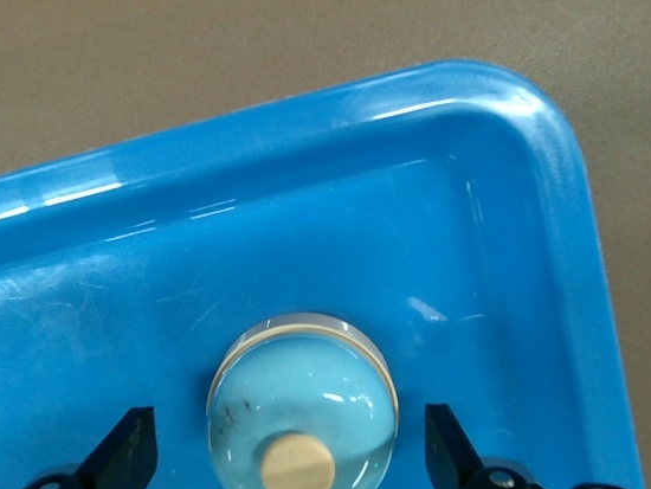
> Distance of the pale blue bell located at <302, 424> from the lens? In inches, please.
4.9 inches
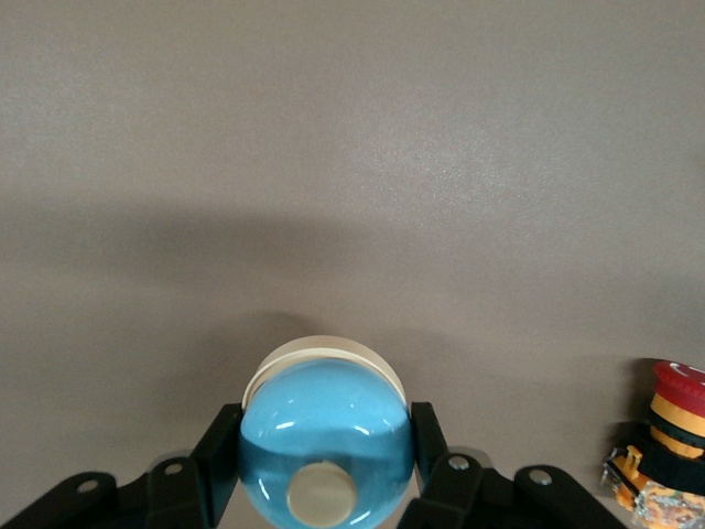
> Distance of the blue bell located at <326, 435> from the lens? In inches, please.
4.8 inches
